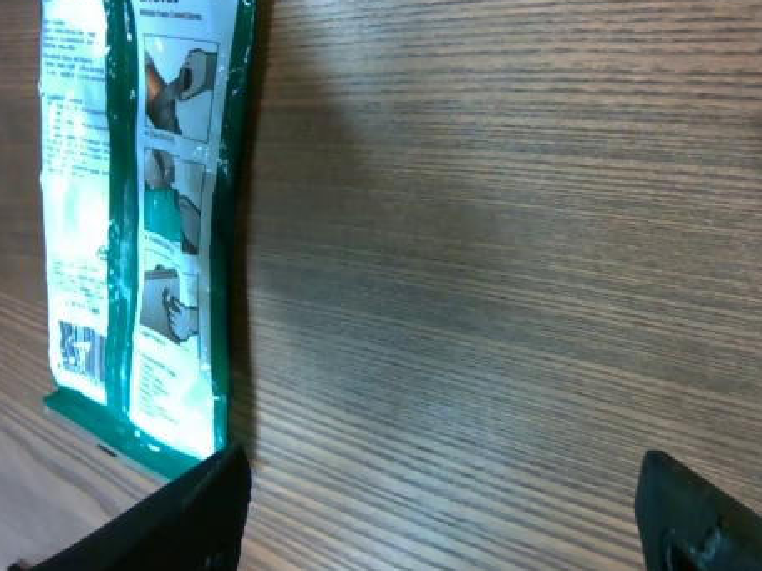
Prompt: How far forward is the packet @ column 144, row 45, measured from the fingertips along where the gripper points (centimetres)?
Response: ~17.7 centimetres.

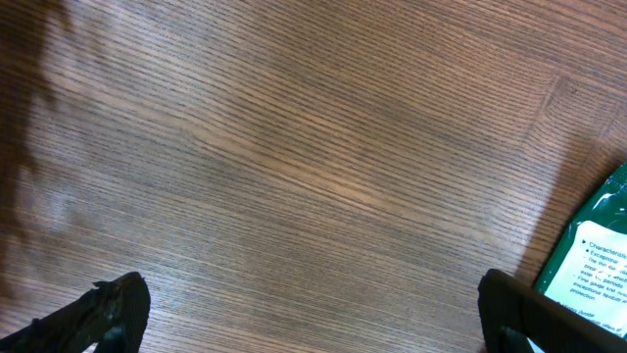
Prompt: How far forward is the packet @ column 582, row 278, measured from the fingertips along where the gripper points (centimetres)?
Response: ~6.5 centimetres.

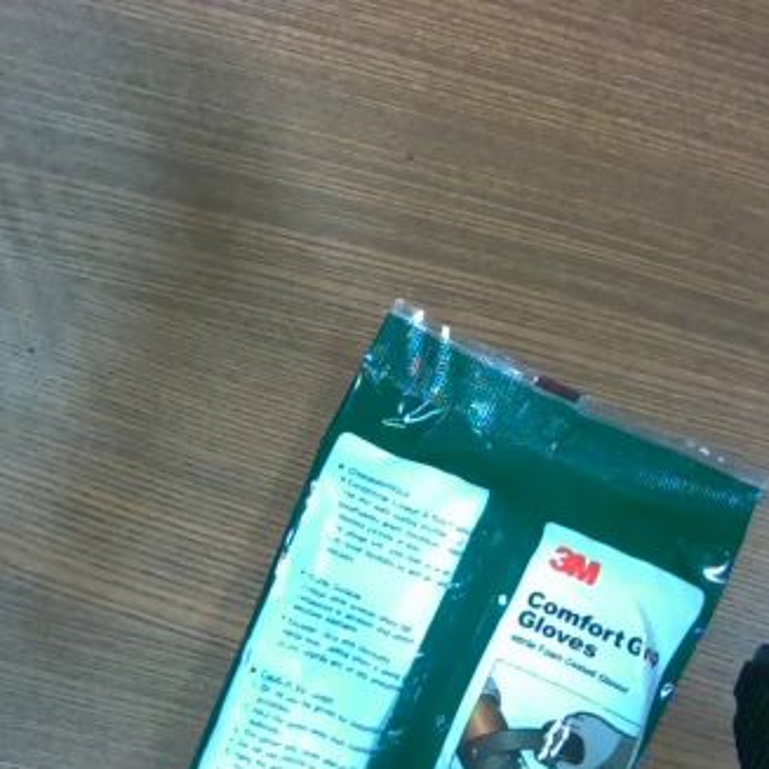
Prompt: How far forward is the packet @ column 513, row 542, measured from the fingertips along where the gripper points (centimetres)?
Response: ~13.0 centimetres.

